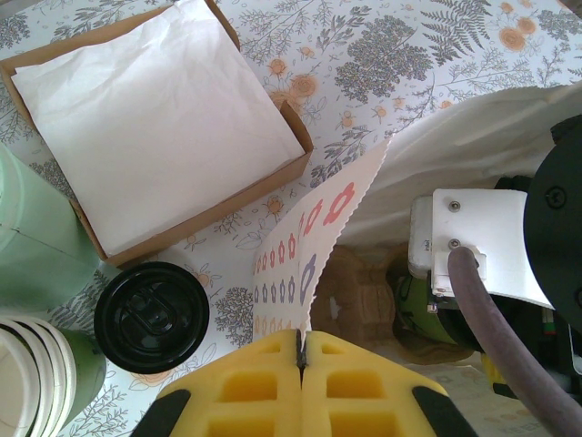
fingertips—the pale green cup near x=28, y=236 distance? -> ~201 mm
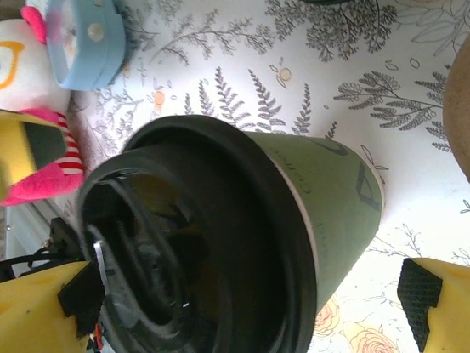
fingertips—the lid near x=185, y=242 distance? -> ~22 mm
